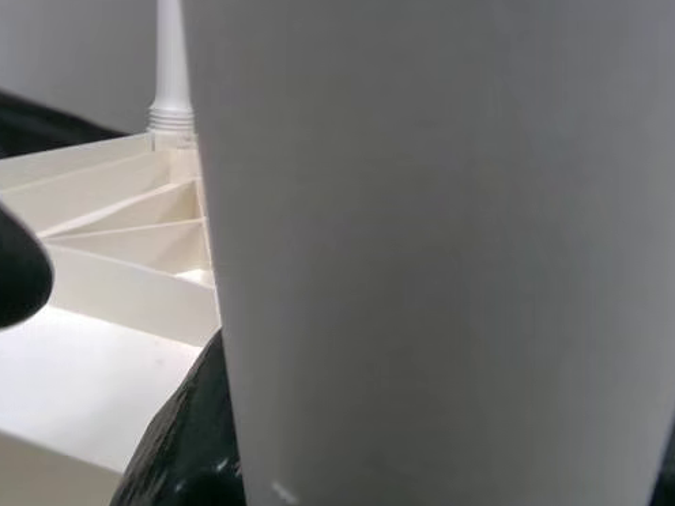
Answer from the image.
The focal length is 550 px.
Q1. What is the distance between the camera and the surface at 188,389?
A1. 67 millimeters

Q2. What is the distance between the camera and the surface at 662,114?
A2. 46 millimeters

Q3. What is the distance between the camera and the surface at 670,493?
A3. 60 millimeters

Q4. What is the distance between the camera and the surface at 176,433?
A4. 62 millimeters

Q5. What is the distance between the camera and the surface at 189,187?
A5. 473 millimeters

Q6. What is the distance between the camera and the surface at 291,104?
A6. 50 millimeters

